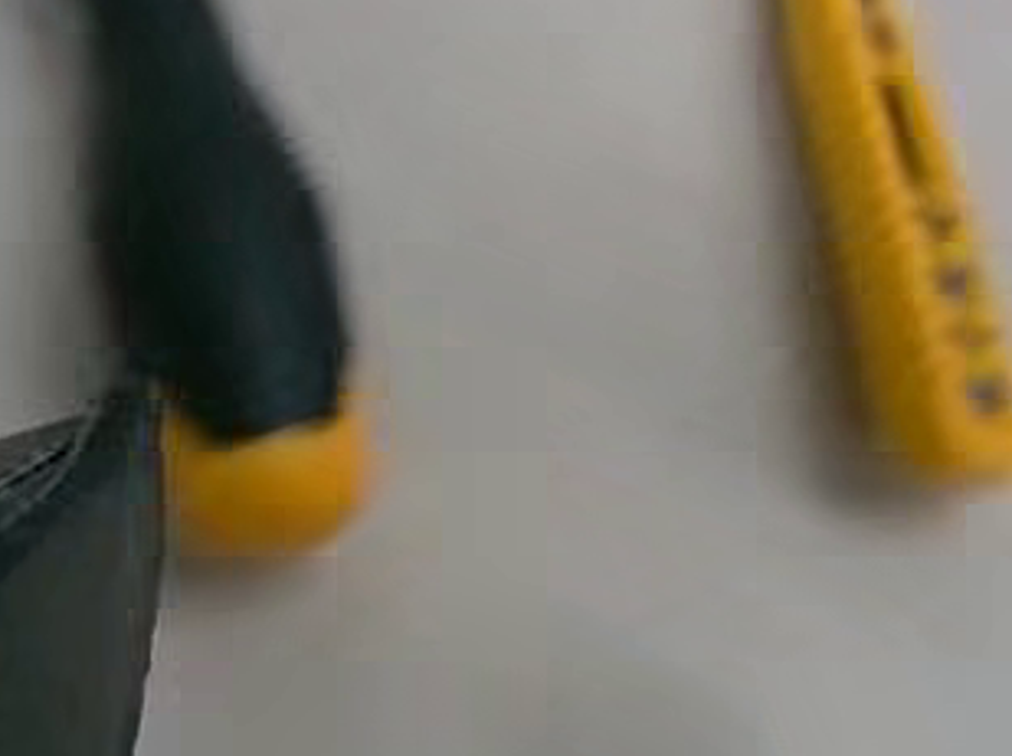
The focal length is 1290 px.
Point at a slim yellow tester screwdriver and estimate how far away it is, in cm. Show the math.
Pixel: (876, 155)
Edge pixels: (794, 126), (932, 87)
Size in the image = sqrt((932 - 794)**2 + (126 - 87)**2) = 143 px
Actual size ~ 1.9 cm
Distance = focal length * actual size / size in the image = 1290 * 1.9 / 143 = 17.1 cm
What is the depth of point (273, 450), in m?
0.134
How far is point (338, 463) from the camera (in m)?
0.138
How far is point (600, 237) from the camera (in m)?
0.160
